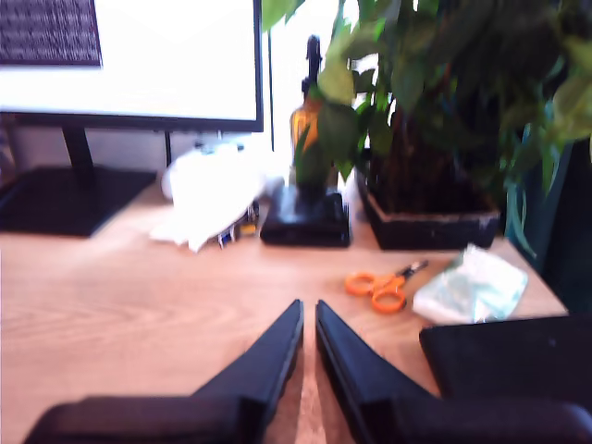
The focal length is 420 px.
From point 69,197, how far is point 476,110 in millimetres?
478

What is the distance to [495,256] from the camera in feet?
1.282

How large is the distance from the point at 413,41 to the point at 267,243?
23.4 centimetres

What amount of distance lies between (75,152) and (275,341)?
557mm

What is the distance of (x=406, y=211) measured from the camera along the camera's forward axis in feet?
1.408

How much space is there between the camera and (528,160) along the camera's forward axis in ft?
1.275

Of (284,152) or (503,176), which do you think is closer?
(503,176)

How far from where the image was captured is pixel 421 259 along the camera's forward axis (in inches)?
16.47

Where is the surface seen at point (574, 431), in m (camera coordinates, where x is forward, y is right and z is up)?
(0.052, 0.034, -0.026)

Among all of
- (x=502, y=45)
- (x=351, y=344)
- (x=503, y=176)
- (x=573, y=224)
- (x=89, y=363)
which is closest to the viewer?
(x=351, y=344)

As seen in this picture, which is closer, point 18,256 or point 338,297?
point 338,297

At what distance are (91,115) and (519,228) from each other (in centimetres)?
47.9

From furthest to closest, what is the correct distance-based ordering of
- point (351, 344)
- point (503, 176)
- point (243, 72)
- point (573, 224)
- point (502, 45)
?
1. point (573, 224)
2. point (503, 176)
3. point (243, 72)
4. point (502, 45)
5. point (351, 344)

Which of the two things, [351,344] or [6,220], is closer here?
[351,344]

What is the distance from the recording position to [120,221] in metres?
0.486

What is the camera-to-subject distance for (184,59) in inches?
15.68

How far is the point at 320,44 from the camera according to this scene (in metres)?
0.489

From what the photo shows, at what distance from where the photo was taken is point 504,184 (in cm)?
44.3

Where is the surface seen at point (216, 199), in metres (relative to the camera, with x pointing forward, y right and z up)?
(0.455, -0.092, 0.025)

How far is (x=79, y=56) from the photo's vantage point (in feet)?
1.341

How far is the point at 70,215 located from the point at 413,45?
0.407 metres

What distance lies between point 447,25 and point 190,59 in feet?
0.751

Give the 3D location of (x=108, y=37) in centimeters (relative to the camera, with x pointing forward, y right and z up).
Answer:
(39.8, -18.2, 17.4)
